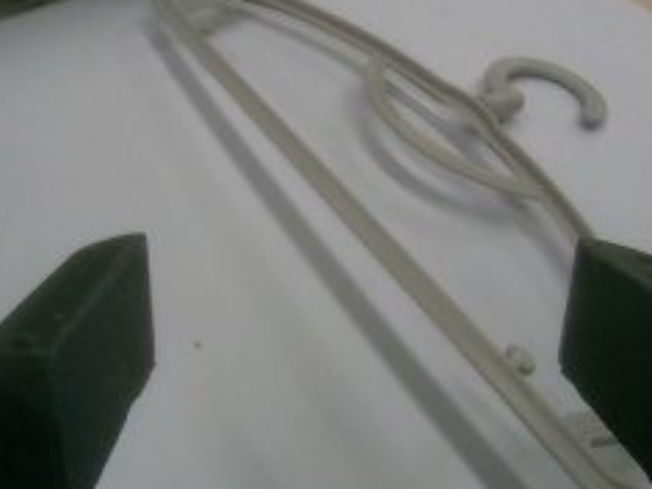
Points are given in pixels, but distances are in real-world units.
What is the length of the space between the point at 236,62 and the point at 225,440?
0.688 ft

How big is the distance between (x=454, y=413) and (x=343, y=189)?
0.352 ft

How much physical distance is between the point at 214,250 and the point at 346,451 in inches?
3.71

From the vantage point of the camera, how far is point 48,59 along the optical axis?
1.020 ft

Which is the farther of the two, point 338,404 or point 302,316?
point 302,316

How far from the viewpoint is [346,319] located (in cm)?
22.3

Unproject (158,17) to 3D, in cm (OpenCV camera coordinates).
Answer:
(-9.8, -13.3, 34.4)

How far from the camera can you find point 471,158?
11.32 inches

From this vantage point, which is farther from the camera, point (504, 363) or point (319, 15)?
point (319, 15)

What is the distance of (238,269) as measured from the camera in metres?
0.233

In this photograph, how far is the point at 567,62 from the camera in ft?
1.147

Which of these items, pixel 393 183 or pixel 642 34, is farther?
pixel 642 34

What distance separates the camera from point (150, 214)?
0.814 feet

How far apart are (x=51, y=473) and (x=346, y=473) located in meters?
0.133

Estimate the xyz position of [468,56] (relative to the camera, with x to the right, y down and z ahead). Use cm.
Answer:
(8.1, -10.8, 34.5)

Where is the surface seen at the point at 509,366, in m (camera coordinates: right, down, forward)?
(0.064, 0.043, 0.214)

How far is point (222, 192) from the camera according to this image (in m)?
0.259

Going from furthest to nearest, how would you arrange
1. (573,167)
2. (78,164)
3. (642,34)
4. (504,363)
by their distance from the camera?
1. (642,34)
2. (573,167)
3. (78,164)
4. (504,363)

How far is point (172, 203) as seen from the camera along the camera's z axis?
0.253 metres

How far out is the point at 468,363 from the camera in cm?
21.6

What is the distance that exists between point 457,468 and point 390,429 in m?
0.023

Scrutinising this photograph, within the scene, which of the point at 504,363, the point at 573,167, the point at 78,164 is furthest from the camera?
the point at 573,167

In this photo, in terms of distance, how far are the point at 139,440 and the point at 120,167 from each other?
0.417 ft
